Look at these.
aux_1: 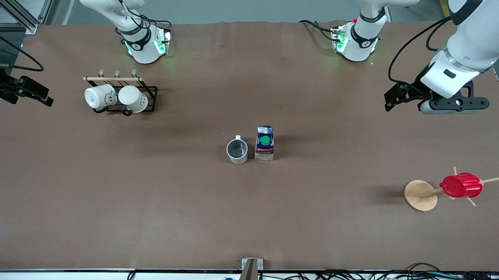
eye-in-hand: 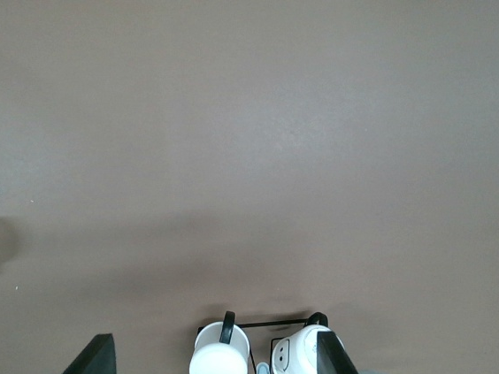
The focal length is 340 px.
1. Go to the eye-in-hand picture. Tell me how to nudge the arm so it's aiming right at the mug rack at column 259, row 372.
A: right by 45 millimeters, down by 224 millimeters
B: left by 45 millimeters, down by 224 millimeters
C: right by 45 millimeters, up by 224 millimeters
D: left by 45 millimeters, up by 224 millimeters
A
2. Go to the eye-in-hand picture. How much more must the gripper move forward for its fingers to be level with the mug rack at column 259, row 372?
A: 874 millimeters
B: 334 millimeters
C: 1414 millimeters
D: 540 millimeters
B
